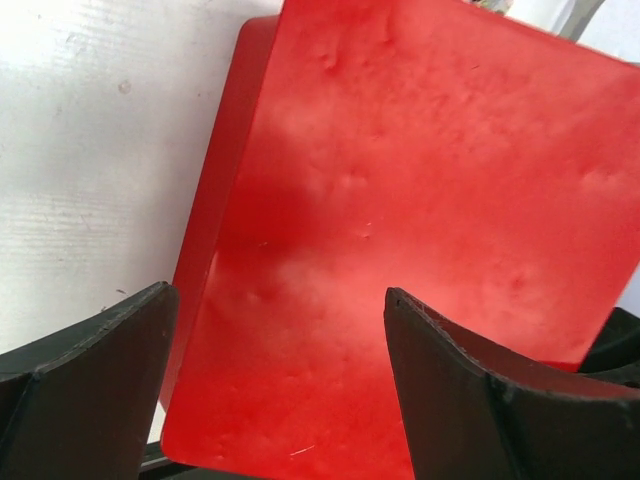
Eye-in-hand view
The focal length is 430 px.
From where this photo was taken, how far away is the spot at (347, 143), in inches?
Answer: I'd say 7.3 inches.
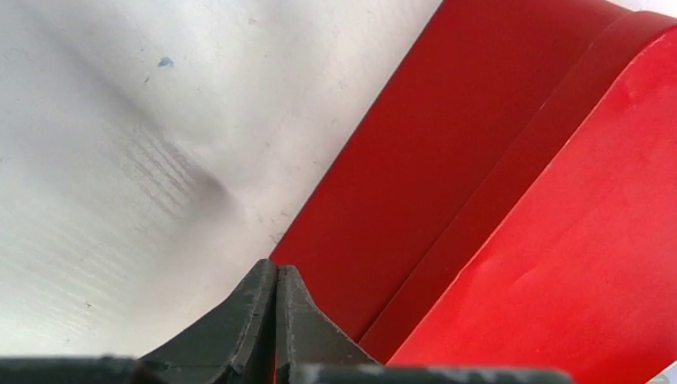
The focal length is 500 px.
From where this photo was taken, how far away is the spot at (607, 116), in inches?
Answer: I'd say 4.9 inches.
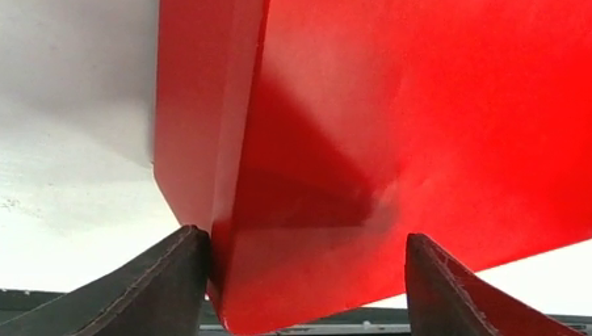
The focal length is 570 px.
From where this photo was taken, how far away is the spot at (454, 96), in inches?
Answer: I'd say 5.5 inches.
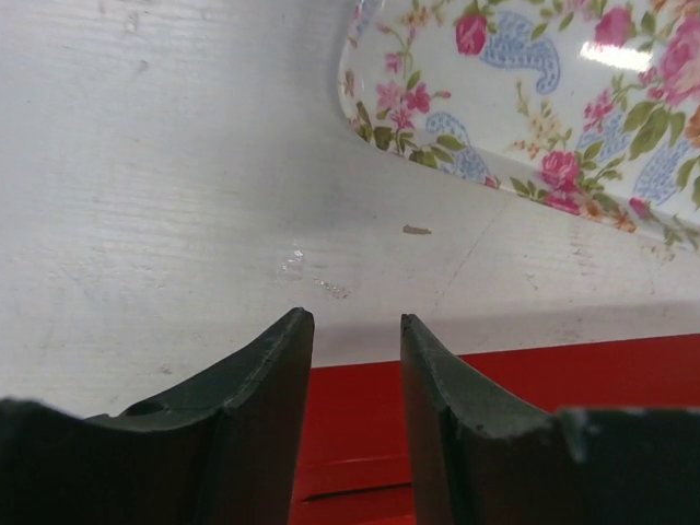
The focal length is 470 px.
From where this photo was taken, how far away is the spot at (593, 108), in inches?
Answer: I'd say 7.1 inches.
